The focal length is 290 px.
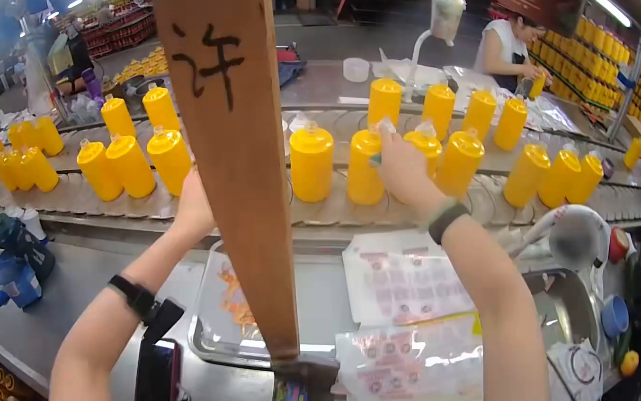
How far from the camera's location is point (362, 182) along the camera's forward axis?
62.7cm

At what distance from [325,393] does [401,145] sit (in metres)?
0.438

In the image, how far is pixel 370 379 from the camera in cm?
41.3

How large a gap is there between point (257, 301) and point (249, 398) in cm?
31.2

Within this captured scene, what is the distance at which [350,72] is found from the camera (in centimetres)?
114.4

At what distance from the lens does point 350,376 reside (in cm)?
41.3

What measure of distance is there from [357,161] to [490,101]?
1.750 ft

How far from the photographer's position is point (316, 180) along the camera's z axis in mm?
632

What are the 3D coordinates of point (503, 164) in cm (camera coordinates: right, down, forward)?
(76.4, -14.5, 102.5)

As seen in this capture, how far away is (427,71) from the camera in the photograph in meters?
1.315

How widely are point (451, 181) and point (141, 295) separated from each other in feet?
2.104

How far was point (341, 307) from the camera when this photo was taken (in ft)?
1.630

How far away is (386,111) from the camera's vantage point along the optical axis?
2.499 ft

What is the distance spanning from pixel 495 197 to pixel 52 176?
4.613 feet

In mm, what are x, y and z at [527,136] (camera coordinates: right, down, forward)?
(867, -257, 961)

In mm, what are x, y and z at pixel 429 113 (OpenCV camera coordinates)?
(317, -243, 764)

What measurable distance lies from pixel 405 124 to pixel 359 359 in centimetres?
74.0

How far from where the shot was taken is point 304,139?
2.012ft
